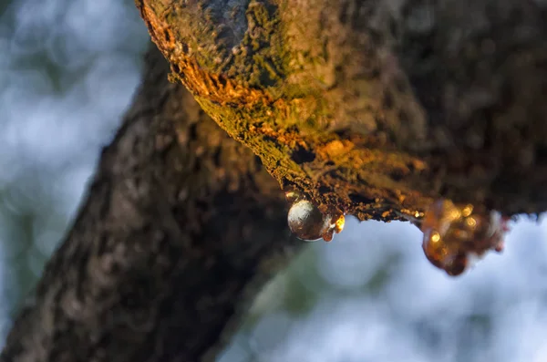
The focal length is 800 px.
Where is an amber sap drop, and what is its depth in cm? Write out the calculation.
Pixel: (313, 222)
Edges: (288, 214), (340, 231)
Span in the image = sqrt((340 - 288)^2 + (231 - 214)^2) = 55 px
Actual span: about 1.6 cm
Depth = focal length * actual span / span in the image = 800 * 1.6 / 55 = 23.3 cm
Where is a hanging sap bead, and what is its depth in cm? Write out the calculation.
Pixel: (459, 234)
Edges: (423, 240), (507, 227)
Span in the image = sqrt((507 - 423)^2 + (240 - 227)^2) = 85 px
Actual span: about 2.0 cm
Depth = focal length * actual span / span in the image = 800 * 2.0 / 85 = 18.8 cm
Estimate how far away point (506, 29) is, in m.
0.157
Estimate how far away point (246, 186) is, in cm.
31.5
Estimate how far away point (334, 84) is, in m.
0.187
